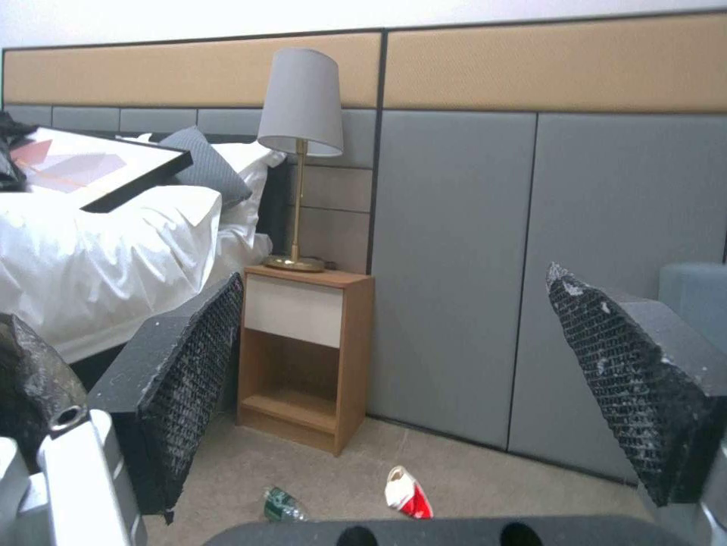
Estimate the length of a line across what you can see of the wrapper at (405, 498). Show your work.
True span ≈ 9.8 cm
Endpoints: (394, 509), (420, 485)
Apparent span = √((420 - 394)² + (509 - 485)²) = 35 px
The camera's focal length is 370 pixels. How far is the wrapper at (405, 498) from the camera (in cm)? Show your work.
Distance = focal length · true span / apparent span = 370 · 9.8 / 35 = 103.6 cm
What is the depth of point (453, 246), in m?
1.29
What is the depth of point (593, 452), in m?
1.17
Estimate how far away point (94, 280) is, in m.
0.74
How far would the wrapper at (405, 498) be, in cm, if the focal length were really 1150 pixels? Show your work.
Distance = focal length · true span / apparent span = 1150 · 9.8 / 35 = 322.0 cm
